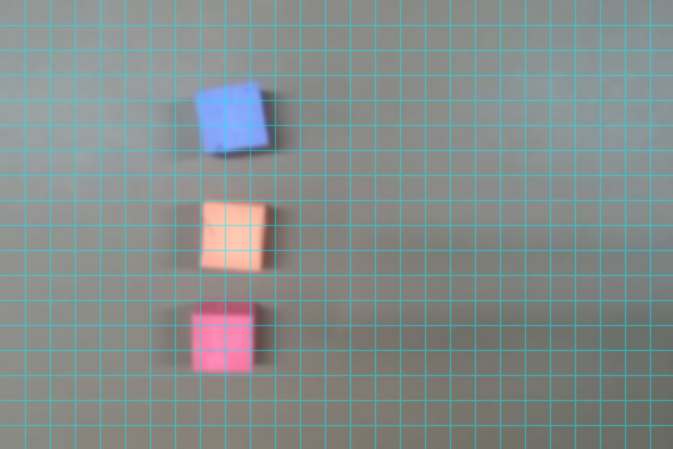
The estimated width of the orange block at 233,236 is 6.1 cm.
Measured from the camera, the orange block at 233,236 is 59.7 cm away.
